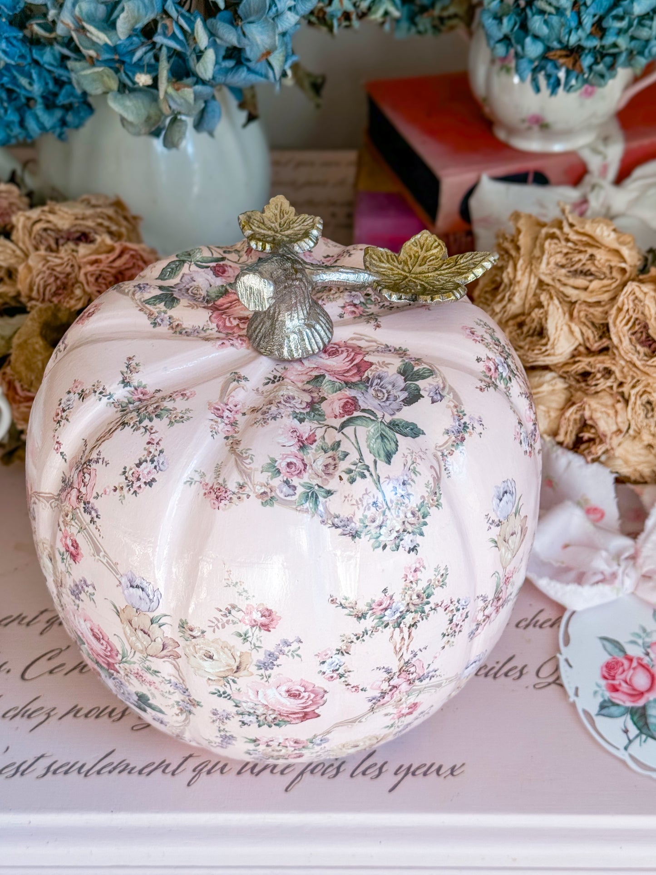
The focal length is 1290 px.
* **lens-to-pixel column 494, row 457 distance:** 50.1 centimetres
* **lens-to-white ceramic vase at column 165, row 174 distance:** 71.0 centimetres
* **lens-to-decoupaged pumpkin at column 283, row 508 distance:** 46.8 centimetres
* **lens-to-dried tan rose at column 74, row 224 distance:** 66.4 centimetres
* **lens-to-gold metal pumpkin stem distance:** 50.2 centimetres
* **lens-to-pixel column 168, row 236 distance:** 74.0 centimetres
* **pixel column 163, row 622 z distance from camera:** 48.5 centimetres
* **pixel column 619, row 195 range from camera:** 73.5 centimetres
